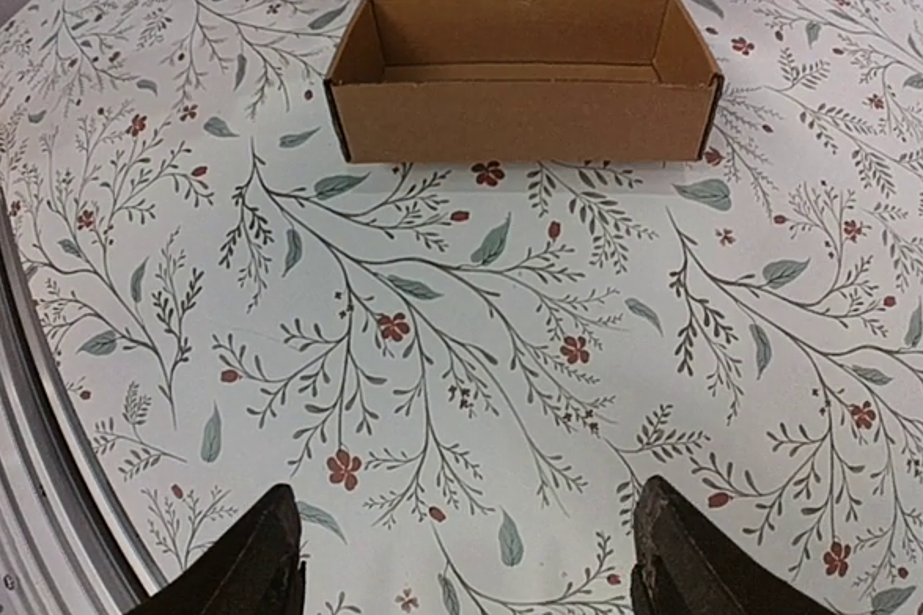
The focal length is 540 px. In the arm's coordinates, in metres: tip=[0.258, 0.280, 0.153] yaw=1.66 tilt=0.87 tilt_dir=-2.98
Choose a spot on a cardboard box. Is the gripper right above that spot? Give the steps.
Cardboard box: pixel (522, 33)
Where the gripper would land: (495, 486)
Gap right in the picture ≈ 0.029 m
Gap up in the picture ≈ 0.237 m
Picture right, in the arm's axes = (cos(yaw), sin(yaw)) = (cos(1.66), sin(1.66)) = (-0.089, 0.996)
Picture up, in the arm's axes = (-sin(yaw), cos(yaw)) = (-0.996, -0.089)
Move = gap right × picture right + gap up × picture up = 0.029 × (-0.089, 0.996) + 0.237 × (-0.996, -0.089) = (-0.239, 0.008) m
Target = tip + move = (0.258, 0.280) + (-0.239, 0.008) = (0.019, 0.288) m
Distance to move = √((-0.239)² + 0.008²) = 0.239 m
Lined up (within 0.02 m)? 0.239 ≥ 0.02, so no
